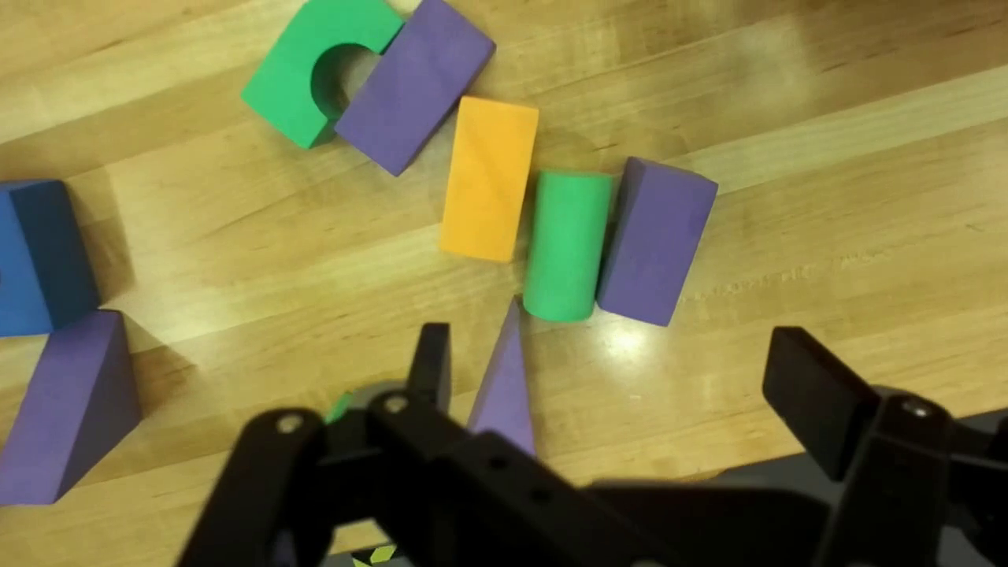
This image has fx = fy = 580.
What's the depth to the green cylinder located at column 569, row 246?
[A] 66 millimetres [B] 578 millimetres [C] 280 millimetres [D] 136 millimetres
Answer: C
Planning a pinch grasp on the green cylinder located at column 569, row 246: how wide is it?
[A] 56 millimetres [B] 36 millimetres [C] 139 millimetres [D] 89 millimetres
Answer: B
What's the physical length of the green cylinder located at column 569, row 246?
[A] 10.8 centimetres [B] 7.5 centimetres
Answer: B
